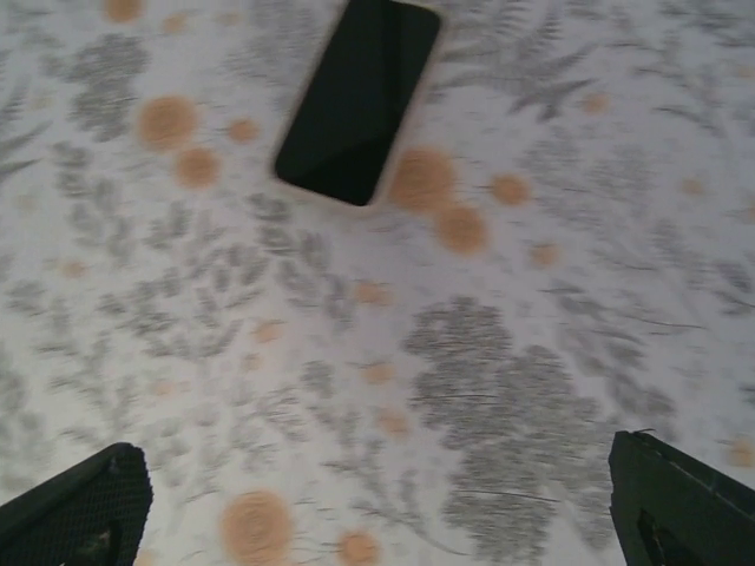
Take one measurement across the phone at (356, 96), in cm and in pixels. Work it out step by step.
Physical size ≈ 6.8 cm
Endpoints: (309, 80), (407, 114)
Size in pixels = √((407 − 309)² + (114 − 80)²) = 104 px
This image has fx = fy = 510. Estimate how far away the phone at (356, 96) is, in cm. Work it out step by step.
Distance from the camera = focal length × physical size ÷ size in pixels = 510 × 6.8 ÷ 104 = 33.3 cm
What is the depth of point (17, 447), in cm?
28.9
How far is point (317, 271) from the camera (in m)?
0.30
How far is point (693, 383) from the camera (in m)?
0.27
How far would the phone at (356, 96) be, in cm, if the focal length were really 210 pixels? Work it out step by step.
Distance from the camera = focal length × physical size ÷ size in pixels = 210 × 6.8 ÷ 104 = 13.7 cm
